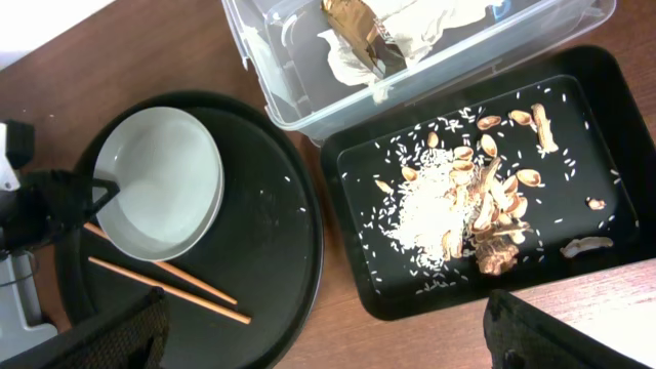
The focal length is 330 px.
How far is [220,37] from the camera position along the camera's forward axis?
16.76 inches

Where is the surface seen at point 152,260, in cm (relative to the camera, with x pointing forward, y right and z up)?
(39.7, -20.8, -9.2)

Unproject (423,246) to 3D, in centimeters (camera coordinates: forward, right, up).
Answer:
(33.7, 10.0, -6.3)

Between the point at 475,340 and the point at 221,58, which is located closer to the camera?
the point at 475,340

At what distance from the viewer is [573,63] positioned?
30.6 centimetres

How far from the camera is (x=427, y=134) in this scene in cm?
34.7

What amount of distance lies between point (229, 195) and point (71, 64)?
33.3 cm

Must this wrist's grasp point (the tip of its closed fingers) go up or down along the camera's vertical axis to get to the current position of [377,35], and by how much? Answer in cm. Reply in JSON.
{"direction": "up", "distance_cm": 17.0}

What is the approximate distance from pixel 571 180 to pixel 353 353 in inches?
10.83

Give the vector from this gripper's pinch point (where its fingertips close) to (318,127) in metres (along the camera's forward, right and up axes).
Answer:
(0.201, -0.006, 0.085)

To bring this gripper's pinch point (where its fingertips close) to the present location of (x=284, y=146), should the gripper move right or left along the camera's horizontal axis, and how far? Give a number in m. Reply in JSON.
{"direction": "left", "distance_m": 0.046}

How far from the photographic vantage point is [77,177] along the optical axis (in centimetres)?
36.1

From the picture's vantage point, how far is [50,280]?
0.456m

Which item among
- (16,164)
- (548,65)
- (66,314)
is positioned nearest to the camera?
(548,65)

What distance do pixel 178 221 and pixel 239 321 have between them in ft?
0.462

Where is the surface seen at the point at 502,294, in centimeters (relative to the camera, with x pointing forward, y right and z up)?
(8.7, 4.7, -2.9)

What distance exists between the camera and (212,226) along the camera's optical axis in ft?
1.313

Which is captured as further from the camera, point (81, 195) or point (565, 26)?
point (81, 195)

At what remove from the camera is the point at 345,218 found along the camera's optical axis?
1.151ft

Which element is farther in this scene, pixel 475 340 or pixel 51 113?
pixel 51 113

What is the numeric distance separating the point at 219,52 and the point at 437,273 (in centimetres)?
36.8

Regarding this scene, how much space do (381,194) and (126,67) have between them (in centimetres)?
39.3

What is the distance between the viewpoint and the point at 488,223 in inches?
12.59

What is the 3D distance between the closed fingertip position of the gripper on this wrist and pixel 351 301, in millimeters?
277

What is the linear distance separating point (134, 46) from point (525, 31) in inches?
18.66

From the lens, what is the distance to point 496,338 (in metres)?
0.088

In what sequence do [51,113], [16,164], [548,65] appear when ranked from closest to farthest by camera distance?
1. [548,65]
2. [16,164]
3. [51,113]
